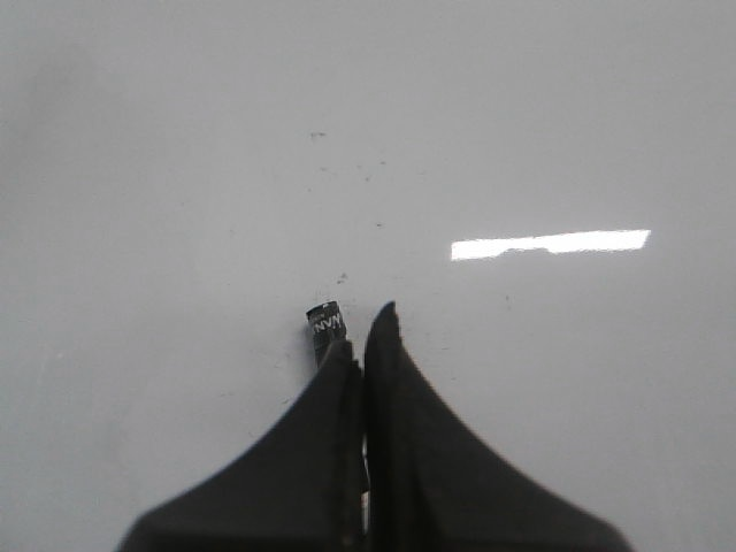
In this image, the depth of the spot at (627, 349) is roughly 33.8 cm.
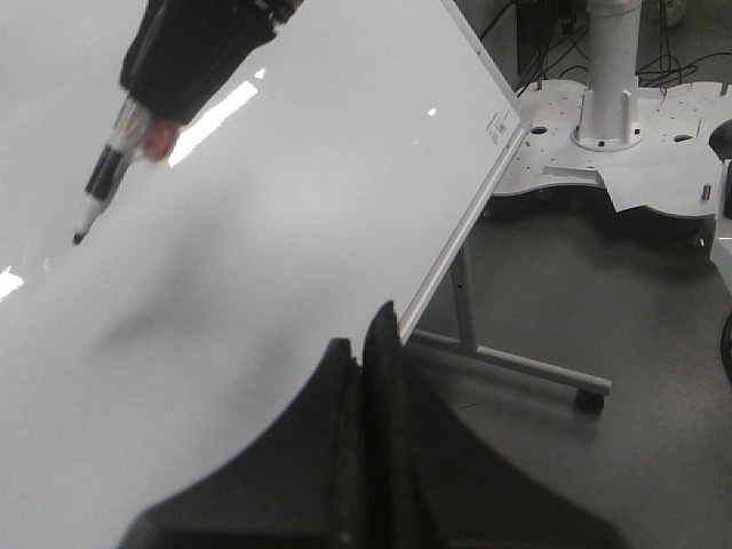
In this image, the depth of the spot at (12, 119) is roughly 36.2 cm.
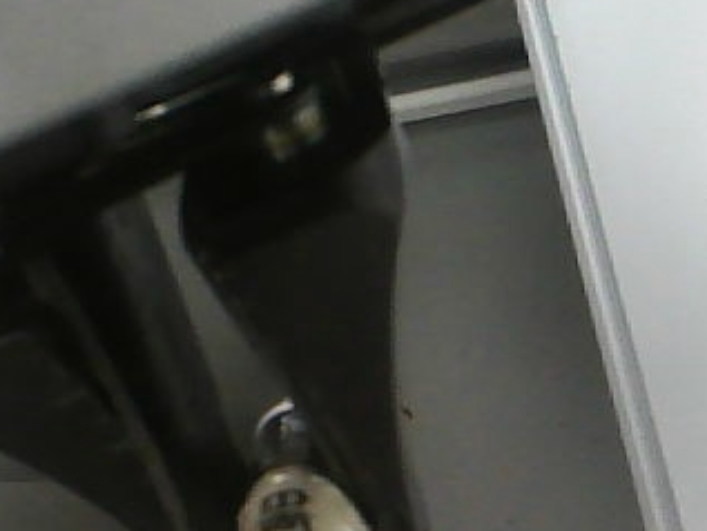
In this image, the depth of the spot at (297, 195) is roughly 11.8 cm.
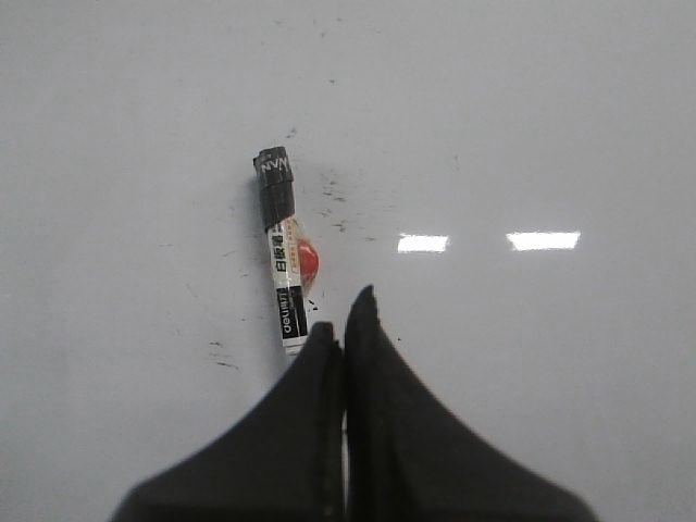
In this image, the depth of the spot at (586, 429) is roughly 30.9 cm.
